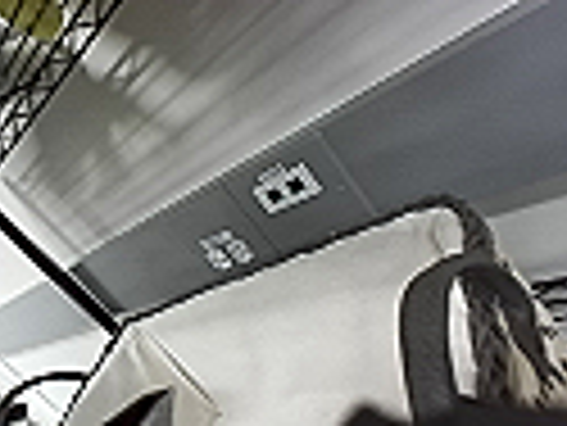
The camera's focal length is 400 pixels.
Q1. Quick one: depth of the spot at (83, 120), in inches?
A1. approx. 19.7 inches

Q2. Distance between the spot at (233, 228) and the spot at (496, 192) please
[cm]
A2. approx. 25.9 centimetres

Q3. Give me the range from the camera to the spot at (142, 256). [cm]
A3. approx. 57.2 centimetres

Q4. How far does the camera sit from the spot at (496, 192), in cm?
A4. approx. 32.3 centimetres

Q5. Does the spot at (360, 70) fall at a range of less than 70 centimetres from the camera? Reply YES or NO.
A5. YES

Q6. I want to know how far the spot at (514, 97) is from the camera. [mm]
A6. approx. 281 millimetres

